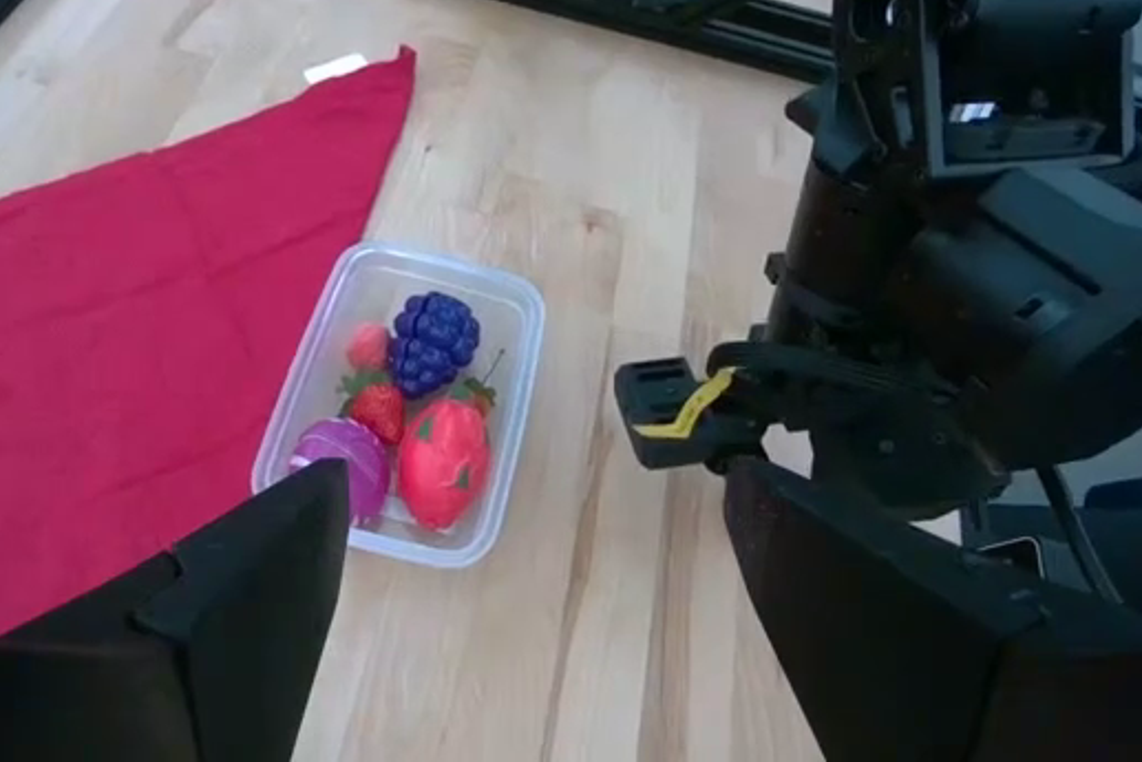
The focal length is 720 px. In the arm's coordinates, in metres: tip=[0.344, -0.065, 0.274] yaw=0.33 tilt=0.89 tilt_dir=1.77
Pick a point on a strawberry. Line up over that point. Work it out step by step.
Strawberry: at (376, 400)
Going straight down, the gripper lands at: (411, 700)
Gap right in the picture ≈ -0.029 m
Gap up in the picture ≈ 0.145 m
Picture right, in the arm's axes = (cos(yaw), sin(yaw)) = (cos(0.33), sin(0.33)) = (0.946, 0.324)
Picture up, in the arm's axes = (-sin(yaw), cos(yaw)) = (-0.324, 0.946)
Move = gap right × picture right + gap up × picture up = -0.029 × (0.946, 0.324) + 0.145 × (-0.324, 0.946) = (-0.074, 0.128) m
Goal = tip + move = (0.344, -0.065) + (-0.074, 0.128) = (0.270, 0.063) m
Length of the move = √((-0.074)² + 0.128²) = 0.148 m
Lined up to begin with (within 0.02 m)? 0.148 ≥ 0.02, so no
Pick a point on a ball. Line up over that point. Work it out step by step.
Ball: at (336, 438)
Going straight down, the gripper lands at: (411, 700)
Gap right in the picture ≈ -0.046 m
Gap up in the picture ≈ 0.114 m
Picture right, in the arm's axes = (cos(yaw), sin(yaw)) = (cos(0.33), sin(0.33)) = (0.946, 0.324)
Picture up, in the arm's axes = (-sin(yaw), cos(yaw)) = (-0.324, 0.946)
Move = gap right × picture right + gap up × picture up = -0.046 × (0.946, 0.324) + 0.114 × (-0.324, 0.946) = (-0.080, 0.093) m
Goal = tip + move = (0.344, -0.065) + (-0.080, 0.093) = (0.264, 0.028) m
Length of the move = √((-0.080)² + 0.093²) = 0.123 m
Lined up to begin with (within 0.02 m)? 0.123 ≥ 0.02, so no
